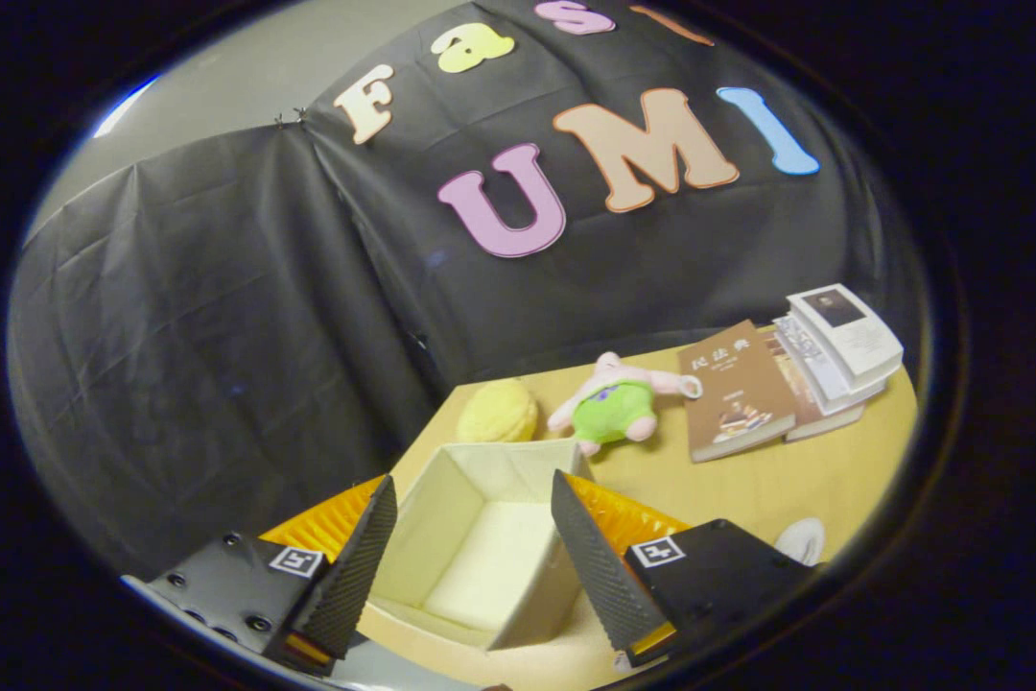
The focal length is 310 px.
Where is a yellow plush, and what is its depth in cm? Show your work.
Pixel: (498, 411)
Endpoints: (462, 411), (539, 409)
Span in pixels = √((539 - 462)² + (411 - 409)²) = 77 px
Physical span ≈ 15.1 cm
Depth = focal length × physical span / span in pixels = 310 × 15.1 / 77 = 60.8 cm
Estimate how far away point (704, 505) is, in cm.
28.6
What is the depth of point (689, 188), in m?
0.488
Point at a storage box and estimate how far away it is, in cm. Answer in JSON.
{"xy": [482, 547], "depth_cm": 37.9}
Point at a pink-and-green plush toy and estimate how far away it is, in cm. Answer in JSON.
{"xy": [621, 401], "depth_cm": 42.9}
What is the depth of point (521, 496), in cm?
41.3
